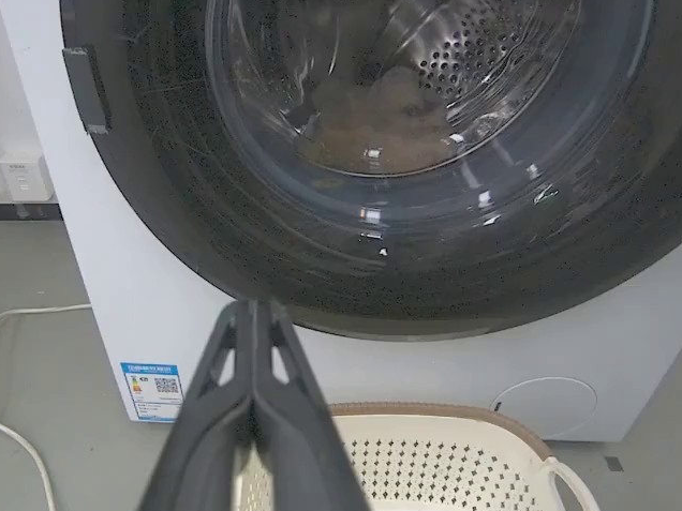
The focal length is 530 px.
The photo places point 74,468 at a depth of 61.6 cm.
The photo places point 602,346 at a depth of 58.9 cm.
The photo places point 478,363 at a depth of 59.5 cm.
The photo places point 591,444 at a depth of 71.6 cm.
The photo places point 20,466 at a depth of 61.2 cm.
The photo places point 118,243 at a depth of 49.7 cm.
